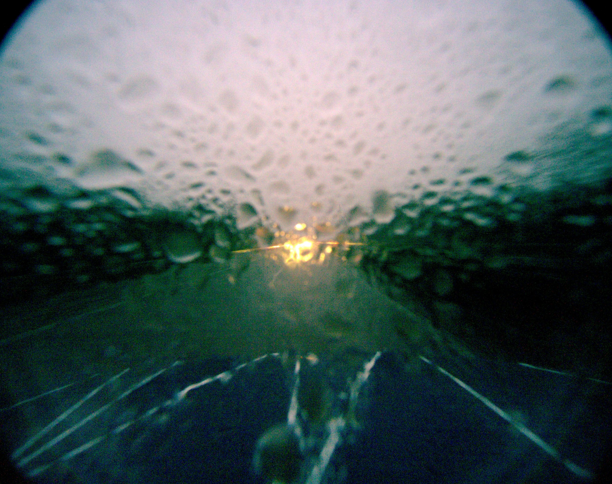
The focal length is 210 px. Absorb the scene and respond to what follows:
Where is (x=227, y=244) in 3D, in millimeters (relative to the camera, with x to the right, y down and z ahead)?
(-22428, 141, 60723)

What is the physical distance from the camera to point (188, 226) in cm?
5570

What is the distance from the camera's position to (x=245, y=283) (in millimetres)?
9076

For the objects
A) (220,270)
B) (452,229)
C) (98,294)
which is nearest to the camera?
(98,294)

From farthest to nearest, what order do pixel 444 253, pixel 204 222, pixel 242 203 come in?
pixel 242 203
pixel 204 222
pixel 444 253

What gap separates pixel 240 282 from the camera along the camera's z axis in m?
9.47

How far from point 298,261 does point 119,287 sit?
896 centimetres

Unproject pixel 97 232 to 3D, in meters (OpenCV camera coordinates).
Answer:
(-38.25, -2.13, 39.13)

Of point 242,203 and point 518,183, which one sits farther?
point 242,203

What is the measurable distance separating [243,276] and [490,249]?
25.1 m

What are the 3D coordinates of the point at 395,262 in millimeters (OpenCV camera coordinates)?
(3880, 775, 9399)

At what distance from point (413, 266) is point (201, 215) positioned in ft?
194

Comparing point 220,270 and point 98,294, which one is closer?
point 98,294

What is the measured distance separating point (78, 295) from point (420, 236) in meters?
59.2

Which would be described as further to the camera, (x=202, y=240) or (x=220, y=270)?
(x=202, y=240)

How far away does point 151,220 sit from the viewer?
49.4 meters

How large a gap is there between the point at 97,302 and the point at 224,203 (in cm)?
5706

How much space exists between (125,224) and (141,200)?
107 feet

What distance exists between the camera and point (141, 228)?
1888 inches

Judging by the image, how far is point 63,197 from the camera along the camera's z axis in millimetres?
23888

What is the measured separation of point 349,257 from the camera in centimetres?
1766

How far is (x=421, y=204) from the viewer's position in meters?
65.3

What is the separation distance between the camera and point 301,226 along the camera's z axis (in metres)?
4.33
